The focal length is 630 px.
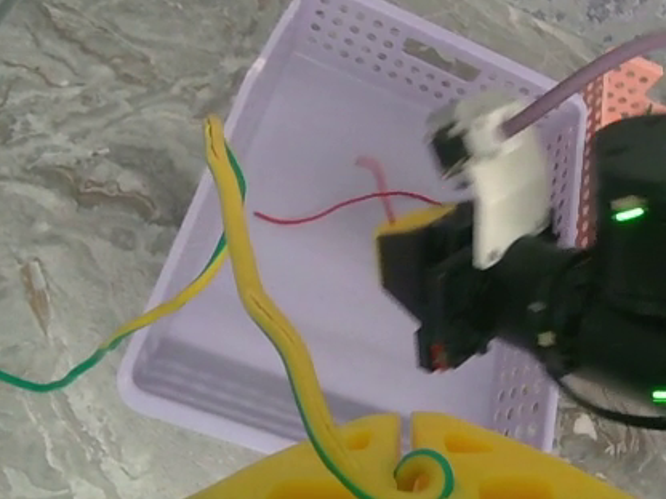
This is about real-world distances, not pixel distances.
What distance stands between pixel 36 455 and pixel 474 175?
0.992 feet

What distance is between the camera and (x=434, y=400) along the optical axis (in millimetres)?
461

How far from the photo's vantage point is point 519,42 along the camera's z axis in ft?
2.046

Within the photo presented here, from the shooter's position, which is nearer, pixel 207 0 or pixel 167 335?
pixel 167 335

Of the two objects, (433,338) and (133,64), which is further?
(133,64)

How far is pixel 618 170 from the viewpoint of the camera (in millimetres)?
208

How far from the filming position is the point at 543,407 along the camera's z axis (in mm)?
403

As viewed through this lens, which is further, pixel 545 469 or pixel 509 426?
pixel 509 426

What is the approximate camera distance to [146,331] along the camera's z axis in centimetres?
36.5

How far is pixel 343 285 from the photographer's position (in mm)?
476

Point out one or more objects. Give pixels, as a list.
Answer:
- thin yellow-and-green cable [250, 295]

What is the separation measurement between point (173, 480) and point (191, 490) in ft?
0.040

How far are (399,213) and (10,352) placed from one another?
28.5cm

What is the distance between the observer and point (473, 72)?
0.519 metres

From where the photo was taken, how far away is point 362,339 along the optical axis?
46.4 cm

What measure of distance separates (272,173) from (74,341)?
18.1 cm

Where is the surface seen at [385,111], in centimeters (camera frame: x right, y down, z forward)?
(4.6, -12.1, 54.2)

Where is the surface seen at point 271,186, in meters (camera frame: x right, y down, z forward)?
(-0.046, -0.049, 0.489)
